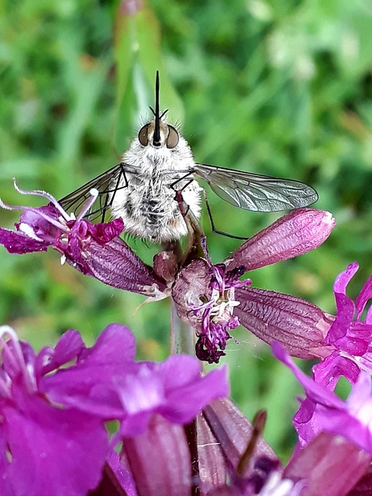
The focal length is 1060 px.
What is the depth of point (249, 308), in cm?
8.7
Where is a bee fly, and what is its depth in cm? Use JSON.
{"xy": [172, 176], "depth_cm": 8.8}
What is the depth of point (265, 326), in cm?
8.8
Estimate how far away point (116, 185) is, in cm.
8.9
